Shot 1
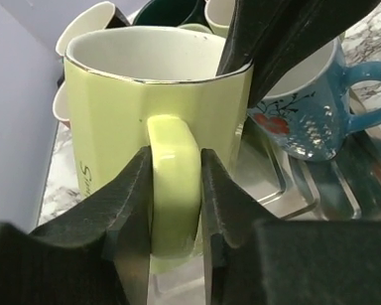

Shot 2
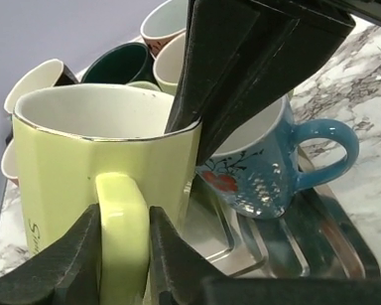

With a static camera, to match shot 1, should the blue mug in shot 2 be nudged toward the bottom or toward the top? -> toward the top
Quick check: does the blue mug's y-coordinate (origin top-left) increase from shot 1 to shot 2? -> yes
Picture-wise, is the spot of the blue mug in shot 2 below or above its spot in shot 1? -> below
